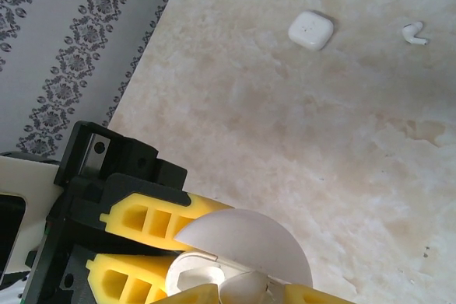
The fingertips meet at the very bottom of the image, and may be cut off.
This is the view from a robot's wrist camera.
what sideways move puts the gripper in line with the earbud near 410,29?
Laterally, the earbud near 410,29 lies away from the gripper tips by 0.194 metres to the right.
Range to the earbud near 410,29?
From where the picture was taken, the earbud near 410,29 is about 0.362 metres away.
